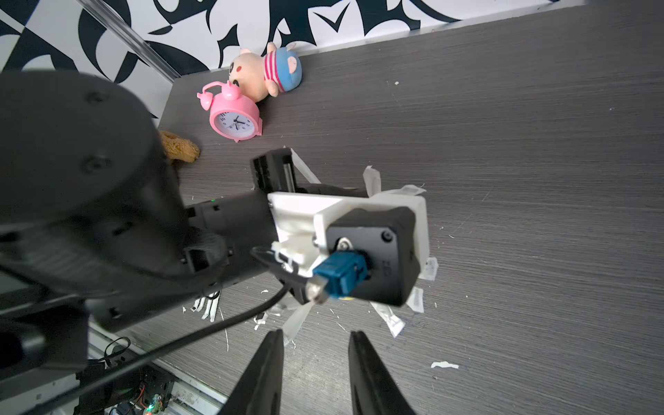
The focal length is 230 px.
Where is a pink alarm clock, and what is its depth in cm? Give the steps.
Location: (235, 120)
Endpoints: (209, 121), (252, 101)
Apparent span = sqrt((252 - 209)**2 + (121 - 101)**2) = 47 px
Actual span ~ 10.1 cm
Distance from the camera = focal length * actual span / apparent span = 230 * 10.1 / 47 = 49.4 cm
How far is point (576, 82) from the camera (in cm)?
34.7
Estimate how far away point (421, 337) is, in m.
0.333
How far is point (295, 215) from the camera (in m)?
0.142
